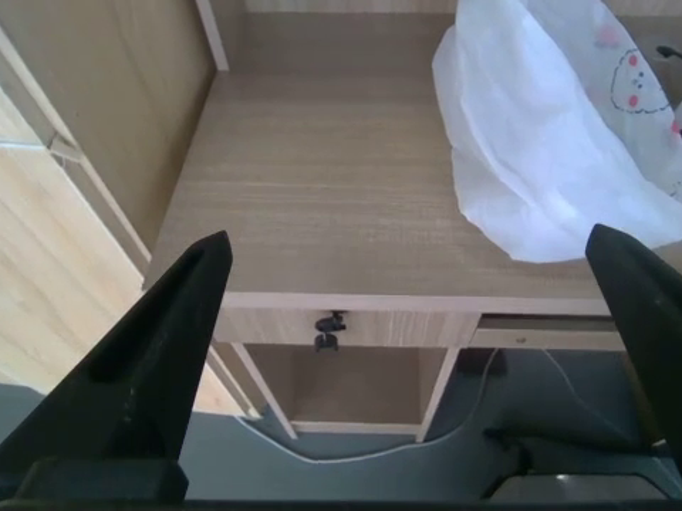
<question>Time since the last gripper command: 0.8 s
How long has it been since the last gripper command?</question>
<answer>It has been 0.8 seconds since the last gripper command.</answer>
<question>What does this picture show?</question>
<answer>A gripper's two dark fingers are above a wooden desk with a white plastic bag on it, with a drawer and an open compartment below.</answer>
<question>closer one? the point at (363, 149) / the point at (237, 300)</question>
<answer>The point at (237, 300) is nearer.</answer>
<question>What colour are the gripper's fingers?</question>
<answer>Black</answer>
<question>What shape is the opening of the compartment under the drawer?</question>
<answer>Roughly rectangular</answer>
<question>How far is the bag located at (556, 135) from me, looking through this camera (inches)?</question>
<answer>Approximately 15.1 inches.</answer>
